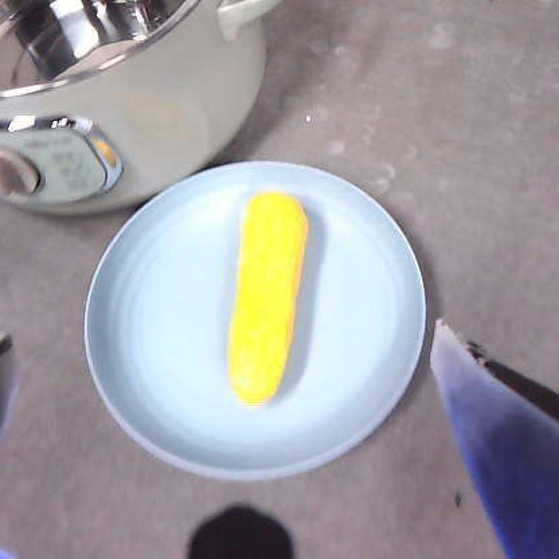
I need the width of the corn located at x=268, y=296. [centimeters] approximately 3.5 cm
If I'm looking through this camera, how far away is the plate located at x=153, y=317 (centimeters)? approximately 38.2 cm
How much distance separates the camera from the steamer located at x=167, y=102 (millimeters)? approximately 354 mm
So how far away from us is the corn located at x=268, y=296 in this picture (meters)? approximately 0.338 m
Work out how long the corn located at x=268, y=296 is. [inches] approximately 5.0 in
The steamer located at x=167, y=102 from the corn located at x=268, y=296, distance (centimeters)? approximately 12.7 cm
